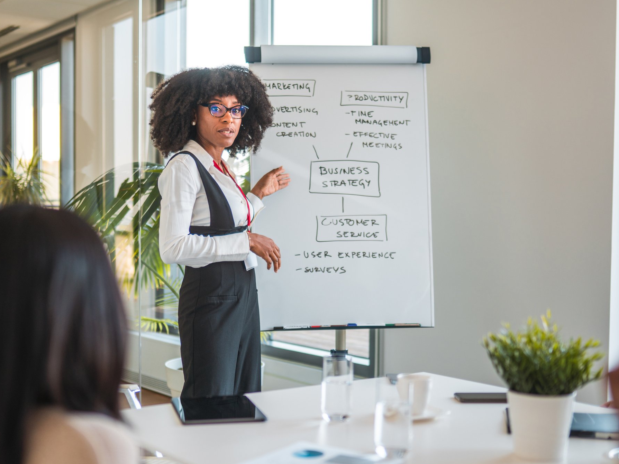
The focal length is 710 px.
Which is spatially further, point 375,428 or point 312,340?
point 312,340

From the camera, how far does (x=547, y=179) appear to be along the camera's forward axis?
2.93 metres

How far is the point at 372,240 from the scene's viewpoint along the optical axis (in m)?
2.89

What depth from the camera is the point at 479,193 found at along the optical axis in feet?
10.4

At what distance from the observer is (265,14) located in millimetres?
4113

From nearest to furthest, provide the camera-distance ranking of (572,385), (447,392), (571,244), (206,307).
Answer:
(572,385) → (447,392) → (206,307) → (571,244)

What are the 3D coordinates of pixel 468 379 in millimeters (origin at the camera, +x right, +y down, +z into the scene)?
(715, 664, 3228)

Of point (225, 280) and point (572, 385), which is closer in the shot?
point (572, 385)

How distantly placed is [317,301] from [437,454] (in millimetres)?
1550

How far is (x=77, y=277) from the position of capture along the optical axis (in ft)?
2.76

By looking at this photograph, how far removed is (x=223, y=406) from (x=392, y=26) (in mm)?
2444

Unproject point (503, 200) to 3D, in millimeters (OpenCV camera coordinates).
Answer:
(831, -136, 3086)

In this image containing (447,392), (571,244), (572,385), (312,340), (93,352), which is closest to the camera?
(93,352)

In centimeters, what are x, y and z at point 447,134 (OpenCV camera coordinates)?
(63, -45, 331)

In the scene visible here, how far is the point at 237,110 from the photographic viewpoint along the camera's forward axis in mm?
2608

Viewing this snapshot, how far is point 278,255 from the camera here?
103 inches

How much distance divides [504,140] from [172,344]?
2.18 meters

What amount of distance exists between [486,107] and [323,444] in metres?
2.15

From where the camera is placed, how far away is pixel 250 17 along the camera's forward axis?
163 inches

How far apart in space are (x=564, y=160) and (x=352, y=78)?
908 mm

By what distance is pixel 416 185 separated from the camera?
9.63 ft

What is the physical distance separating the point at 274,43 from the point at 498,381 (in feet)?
7.51
